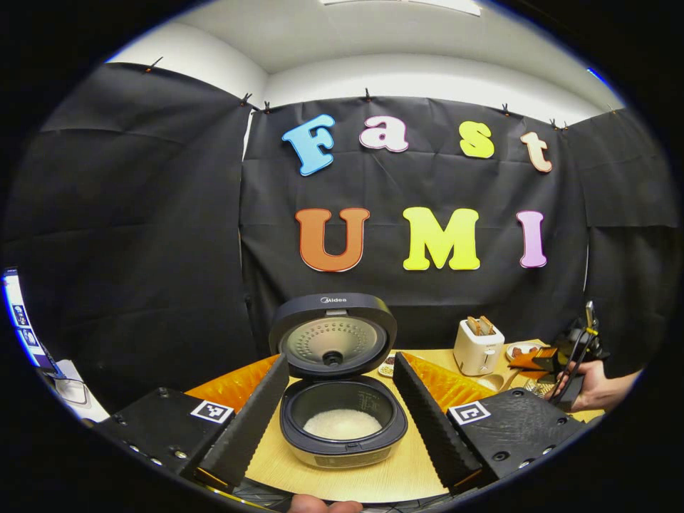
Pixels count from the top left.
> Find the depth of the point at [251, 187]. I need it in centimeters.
Roughly 94.6 centimeters.
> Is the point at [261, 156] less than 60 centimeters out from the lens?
No
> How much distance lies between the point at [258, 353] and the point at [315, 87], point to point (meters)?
About 1.674 meters, straight-line.
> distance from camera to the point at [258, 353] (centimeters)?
Somewhere near 99.7 centimeters.
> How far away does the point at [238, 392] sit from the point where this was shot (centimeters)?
Roughly 8.6 centimeters from the viewpoint.
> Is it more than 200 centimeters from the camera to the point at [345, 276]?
No
